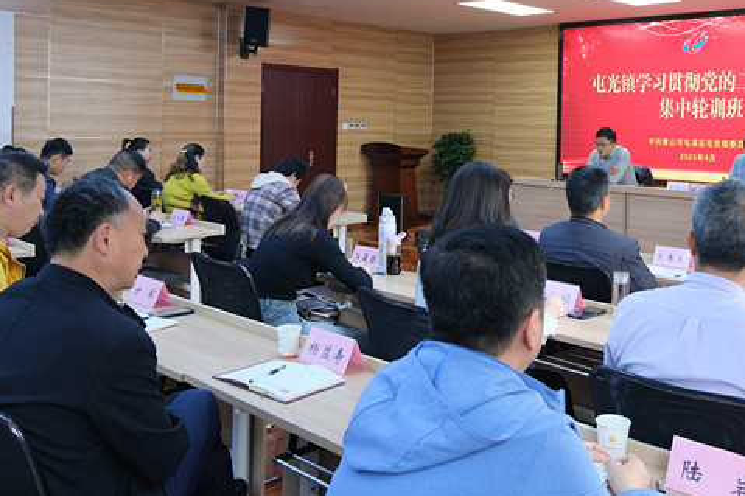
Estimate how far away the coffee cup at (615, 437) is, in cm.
173.2
